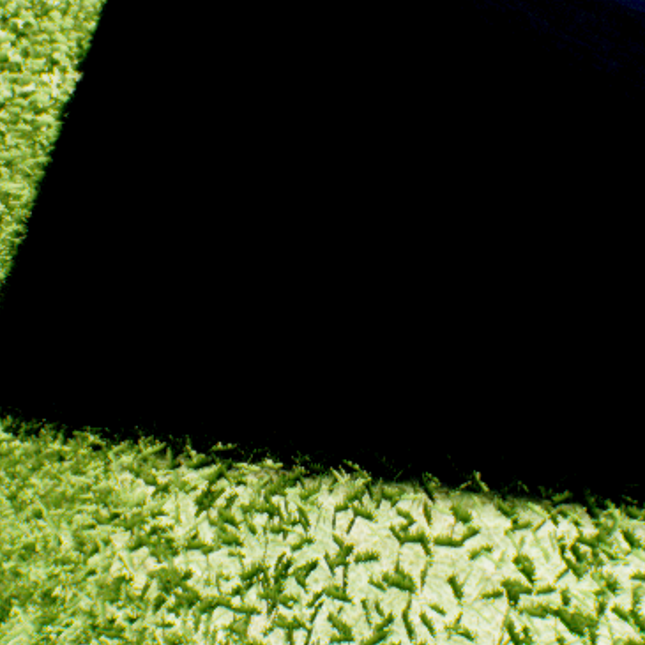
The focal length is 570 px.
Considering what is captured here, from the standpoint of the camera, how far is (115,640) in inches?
88.3

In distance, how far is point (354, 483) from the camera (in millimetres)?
2594

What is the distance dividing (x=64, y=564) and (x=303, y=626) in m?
0.98

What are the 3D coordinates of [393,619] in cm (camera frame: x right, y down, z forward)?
(27, 111, 228)

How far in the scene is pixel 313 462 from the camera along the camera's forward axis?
2.67 m

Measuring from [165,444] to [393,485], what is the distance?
106 centimetres

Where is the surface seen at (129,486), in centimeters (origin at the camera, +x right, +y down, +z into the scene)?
(-83, 69, 255)

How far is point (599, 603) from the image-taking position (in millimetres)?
2321

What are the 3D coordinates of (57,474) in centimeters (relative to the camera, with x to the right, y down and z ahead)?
(-117, 65, 260)

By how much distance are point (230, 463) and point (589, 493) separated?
1625mm

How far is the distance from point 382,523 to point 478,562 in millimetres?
412

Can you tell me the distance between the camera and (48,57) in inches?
210

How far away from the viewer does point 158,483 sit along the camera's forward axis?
2.60 metres

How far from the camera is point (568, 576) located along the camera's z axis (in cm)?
239

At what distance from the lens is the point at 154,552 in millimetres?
2413

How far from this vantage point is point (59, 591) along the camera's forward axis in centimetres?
235
